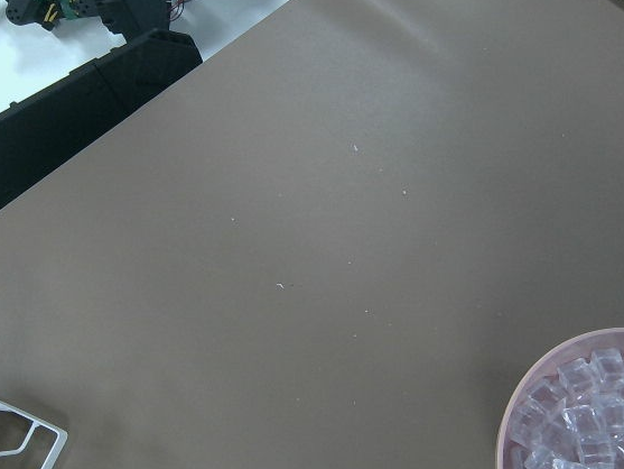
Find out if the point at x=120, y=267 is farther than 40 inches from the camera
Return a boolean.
false

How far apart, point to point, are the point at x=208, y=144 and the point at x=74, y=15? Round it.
14 inches or so.

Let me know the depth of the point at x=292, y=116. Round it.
Its depth is about 22 inches.

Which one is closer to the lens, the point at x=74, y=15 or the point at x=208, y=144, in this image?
The point at x=208, y=144 is nearer the lens.

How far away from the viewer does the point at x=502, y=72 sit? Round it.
It's about 22 inches away.

